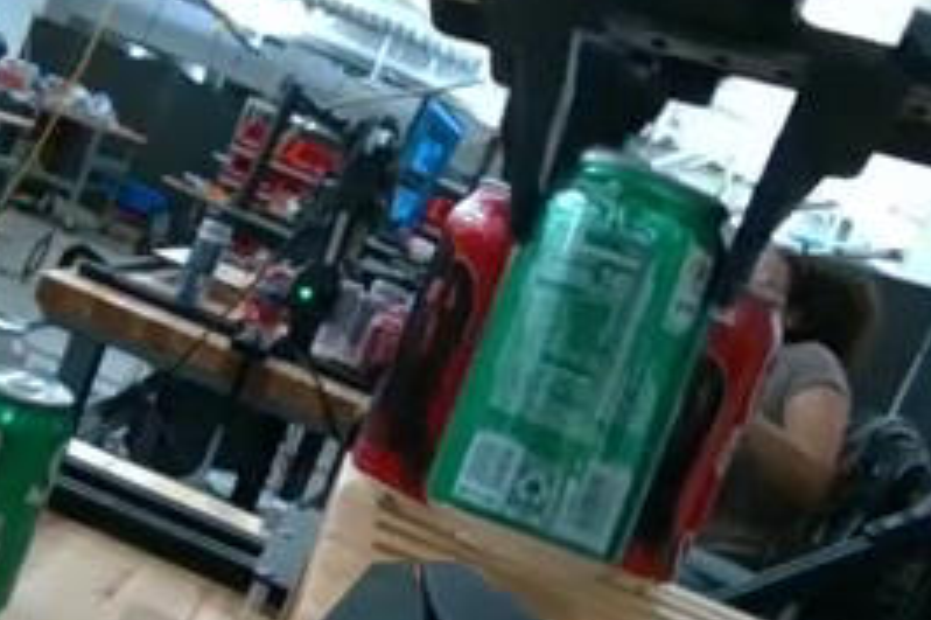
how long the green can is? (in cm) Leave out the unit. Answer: 11.8
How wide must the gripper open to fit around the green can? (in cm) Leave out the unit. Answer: 6.5
